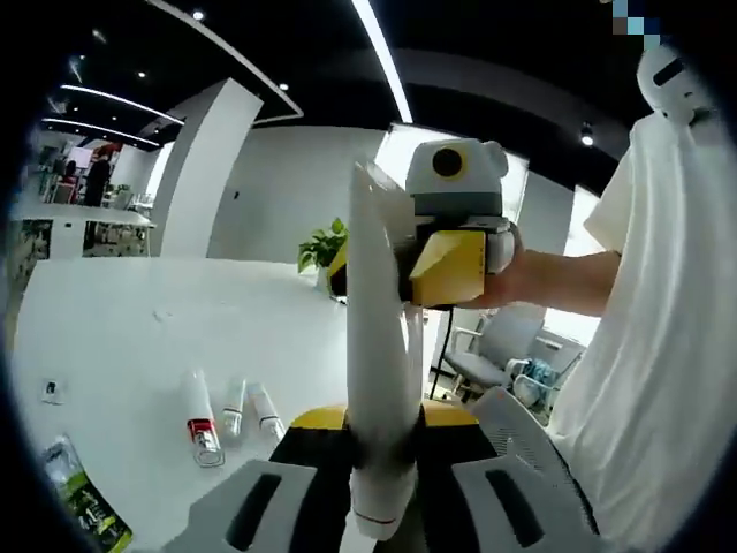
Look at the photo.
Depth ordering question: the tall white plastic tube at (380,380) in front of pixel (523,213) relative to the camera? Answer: Yes
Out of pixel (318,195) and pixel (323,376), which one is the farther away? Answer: Pixel (318,195)
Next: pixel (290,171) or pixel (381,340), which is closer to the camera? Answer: Pixel (381,340)
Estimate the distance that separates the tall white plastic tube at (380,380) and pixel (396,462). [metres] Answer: 0.038 m
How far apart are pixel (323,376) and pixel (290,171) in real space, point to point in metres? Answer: 3.033 m
